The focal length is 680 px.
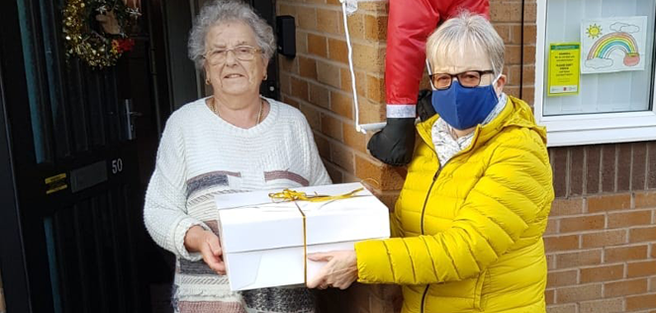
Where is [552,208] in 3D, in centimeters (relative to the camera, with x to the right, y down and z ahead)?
(100, 23, 304)

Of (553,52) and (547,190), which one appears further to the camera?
(553,52)

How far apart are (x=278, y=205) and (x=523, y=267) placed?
71 cm

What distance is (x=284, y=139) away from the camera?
240 centimetres

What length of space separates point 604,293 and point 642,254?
0.26m

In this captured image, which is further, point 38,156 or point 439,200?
point 38,156

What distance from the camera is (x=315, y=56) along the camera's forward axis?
2812 mm

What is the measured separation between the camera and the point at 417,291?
200 cm

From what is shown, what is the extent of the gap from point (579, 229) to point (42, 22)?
254cm

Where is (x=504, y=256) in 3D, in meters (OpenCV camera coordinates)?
(0.48, 0.27, 1.86)

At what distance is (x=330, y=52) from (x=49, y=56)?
1.29 metres

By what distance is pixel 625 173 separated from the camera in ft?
10.1

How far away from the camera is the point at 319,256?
1872 millimetres

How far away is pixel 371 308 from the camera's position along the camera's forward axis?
2.46 m

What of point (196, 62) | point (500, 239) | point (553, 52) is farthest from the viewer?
point (553, 52)

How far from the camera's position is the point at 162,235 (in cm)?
228

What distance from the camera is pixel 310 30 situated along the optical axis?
2828mm

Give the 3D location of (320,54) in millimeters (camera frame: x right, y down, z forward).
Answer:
(-32, -408, 2747)

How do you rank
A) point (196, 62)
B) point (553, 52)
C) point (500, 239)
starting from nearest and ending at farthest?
point (500, 239), point (196, 62), point (553, 52)

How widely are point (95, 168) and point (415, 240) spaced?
2064mm

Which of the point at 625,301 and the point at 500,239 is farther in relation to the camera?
the point at 625,301

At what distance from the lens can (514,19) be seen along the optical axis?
8.76 feet

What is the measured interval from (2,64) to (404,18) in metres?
1.65
